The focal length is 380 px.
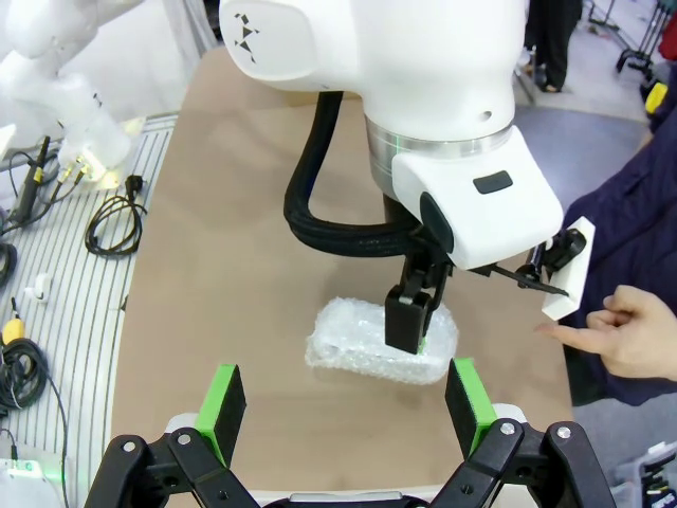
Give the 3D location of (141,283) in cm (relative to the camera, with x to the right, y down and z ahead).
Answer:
(-28.8, 3.1, 51.3)

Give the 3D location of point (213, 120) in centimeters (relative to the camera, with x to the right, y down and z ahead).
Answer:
(-23.5, -26.6, 66.4)

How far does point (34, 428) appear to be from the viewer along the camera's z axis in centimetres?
52.6

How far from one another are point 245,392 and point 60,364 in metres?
0.456

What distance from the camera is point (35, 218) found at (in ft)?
2.356

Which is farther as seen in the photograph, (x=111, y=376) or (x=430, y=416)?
(x=111, y=376)

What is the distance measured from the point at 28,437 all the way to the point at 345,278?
27.31 inches

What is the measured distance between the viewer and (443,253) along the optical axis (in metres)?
0.249

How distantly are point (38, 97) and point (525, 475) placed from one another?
34.69 inches

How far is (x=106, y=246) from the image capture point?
71.0 cm

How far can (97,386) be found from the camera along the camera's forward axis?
1.873 feet

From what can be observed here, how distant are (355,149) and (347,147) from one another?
0.048 ft

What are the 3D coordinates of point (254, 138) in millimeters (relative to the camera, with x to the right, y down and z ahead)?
(-145, -214, 633)

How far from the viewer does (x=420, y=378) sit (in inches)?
14.92

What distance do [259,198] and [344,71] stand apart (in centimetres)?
41.9

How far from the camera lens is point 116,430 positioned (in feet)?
1.353

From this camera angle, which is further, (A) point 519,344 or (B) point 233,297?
(B) point 233,297

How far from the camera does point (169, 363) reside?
0.456 metres

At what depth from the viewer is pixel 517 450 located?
0.277ft

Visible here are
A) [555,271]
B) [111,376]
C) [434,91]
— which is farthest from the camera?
[111,376]

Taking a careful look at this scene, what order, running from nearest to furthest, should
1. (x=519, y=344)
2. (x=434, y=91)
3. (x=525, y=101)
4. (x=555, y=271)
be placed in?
(x=434, y=91) → (x=555, y=271) → (x=519, y=344) → (x=525, y=101)

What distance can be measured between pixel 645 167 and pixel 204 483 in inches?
22.86
